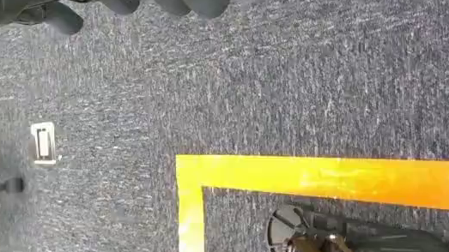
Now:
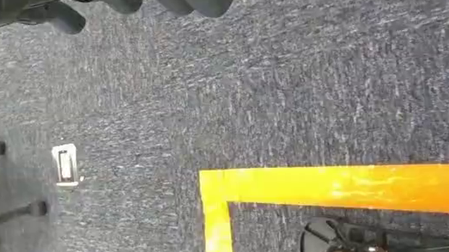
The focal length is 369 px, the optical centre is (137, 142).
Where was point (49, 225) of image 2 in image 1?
[25, 202]
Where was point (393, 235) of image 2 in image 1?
[353, 224]
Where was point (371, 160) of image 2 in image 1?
[338, 153]
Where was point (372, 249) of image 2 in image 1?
[332, 237]
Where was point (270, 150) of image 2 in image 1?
[244, 138]
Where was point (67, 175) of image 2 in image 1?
[45, 153]
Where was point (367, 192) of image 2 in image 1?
[332, 183]
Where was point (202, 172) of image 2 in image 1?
[178, 157]
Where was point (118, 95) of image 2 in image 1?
[99, 76]
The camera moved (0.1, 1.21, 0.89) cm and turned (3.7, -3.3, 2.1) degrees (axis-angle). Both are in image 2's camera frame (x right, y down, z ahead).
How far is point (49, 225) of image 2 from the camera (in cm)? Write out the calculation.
Match in image 1: (25, 202)
Lens distortion: small
With the camera's turn undone = (25, 202) rotated by (-3.7, 3.3, -2.1) degrees = (49, 229)
Parallax in y = 229 − 225 = 4 px, too small to triangulate
Depth by eye ≈ 95.7 cm
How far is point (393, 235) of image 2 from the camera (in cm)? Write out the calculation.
Match in image 1: (353, 224)
Lens distortion: small
With the camera's turn undone = (353, 224) rotated by (-3.7, 3.3, -2.1) degrees = (390, 244)
Parallax in y = 244 − 235 = 9 px, too small to triangulate
Depth by eye ≈ 45.6 cm
